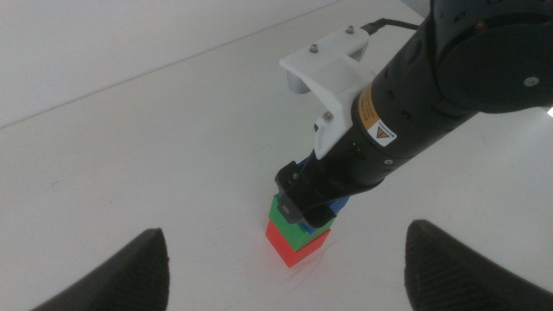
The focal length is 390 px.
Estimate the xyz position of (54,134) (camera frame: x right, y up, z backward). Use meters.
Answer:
(-0.321, 0.031, -0.572)

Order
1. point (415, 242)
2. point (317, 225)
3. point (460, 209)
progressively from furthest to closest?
point (460, 209)
point (317, 225)
point (415, 242)

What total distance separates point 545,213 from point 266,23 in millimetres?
523

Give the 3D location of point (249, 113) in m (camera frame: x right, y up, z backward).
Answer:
(-0.044, 0.069, -0.640)

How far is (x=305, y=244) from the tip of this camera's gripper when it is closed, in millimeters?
315

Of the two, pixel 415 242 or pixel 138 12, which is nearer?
pixel 415 242

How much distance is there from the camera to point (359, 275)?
47.8 cm

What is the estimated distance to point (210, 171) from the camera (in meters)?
0.564

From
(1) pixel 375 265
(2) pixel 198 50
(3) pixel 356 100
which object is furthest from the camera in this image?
(2) pixel 198 50

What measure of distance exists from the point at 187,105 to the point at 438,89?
49.9 centimetres

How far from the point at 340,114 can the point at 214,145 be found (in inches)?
14.28

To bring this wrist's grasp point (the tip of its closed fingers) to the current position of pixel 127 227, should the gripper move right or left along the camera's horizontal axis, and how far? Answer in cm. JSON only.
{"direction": "left", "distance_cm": 19.1}

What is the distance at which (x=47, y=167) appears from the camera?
537mm

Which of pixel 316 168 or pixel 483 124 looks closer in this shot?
pixel 316 168

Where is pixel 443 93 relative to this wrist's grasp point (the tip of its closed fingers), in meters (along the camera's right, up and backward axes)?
(0.078, 0.062, -0.074)

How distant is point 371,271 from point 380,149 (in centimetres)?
28.4

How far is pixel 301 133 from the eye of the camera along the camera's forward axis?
623 millimetres

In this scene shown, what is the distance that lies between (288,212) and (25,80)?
39.4 cm

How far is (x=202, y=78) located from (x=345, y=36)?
41.9 cm

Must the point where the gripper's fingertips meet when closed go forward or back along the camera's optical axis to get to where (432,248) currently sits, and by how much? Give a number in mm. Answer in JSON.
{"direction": "back", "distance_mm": 19}

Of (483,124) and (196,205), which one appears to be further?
(483,124)

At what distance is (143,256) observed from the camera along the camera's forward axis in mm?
100

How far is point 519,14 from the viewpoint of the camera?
16.2 centimetres

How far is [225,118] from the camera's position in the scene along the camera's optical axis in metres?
0.630

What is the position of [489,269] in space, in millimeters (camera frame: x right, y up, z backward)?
(47, -25, -87)

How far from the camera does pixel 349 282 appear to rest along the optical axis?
0.472 metres

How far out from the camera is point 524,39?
0.164m
